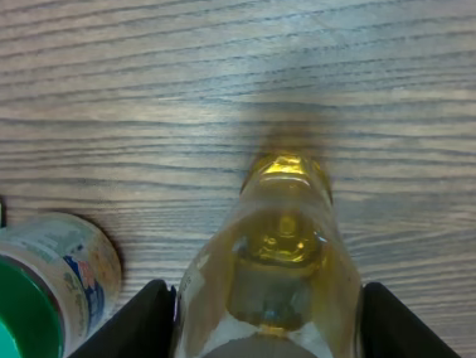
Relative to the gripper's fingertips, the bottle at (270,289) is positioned 0.1 cm to the left, 0.9 cm up and 0.5 cm back.
